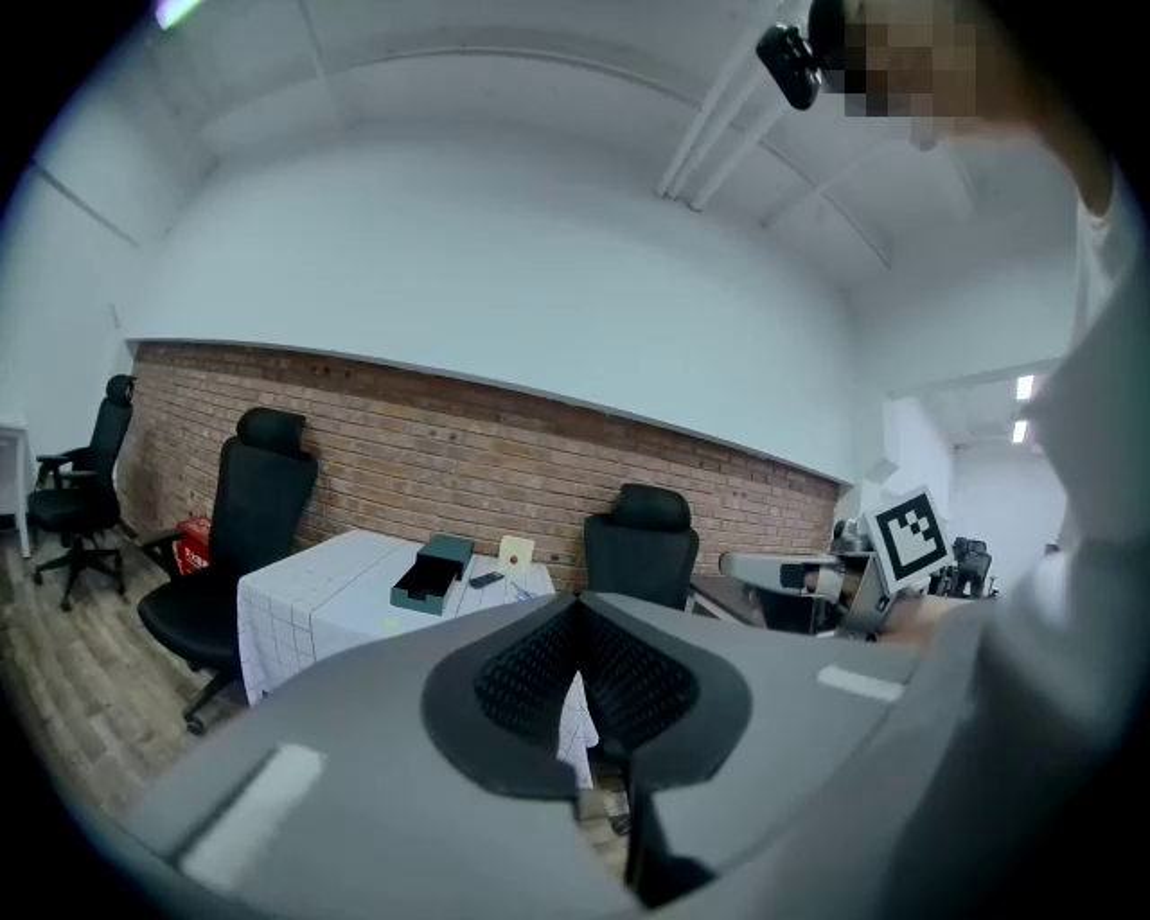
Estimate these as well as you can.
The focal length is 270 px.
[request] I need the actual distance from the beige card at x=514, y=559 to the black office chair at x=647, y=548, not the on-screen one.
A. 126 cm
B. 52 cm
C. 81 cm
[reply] B
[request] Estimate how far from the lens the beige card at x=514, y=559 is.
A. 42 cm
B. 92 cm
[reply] B
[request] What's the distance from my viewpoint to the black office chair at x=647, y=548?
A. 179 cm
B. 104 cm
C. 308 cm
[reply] B
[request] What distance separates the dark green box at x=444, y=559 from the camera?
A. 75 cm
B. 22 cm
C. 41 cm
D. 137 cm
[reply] A
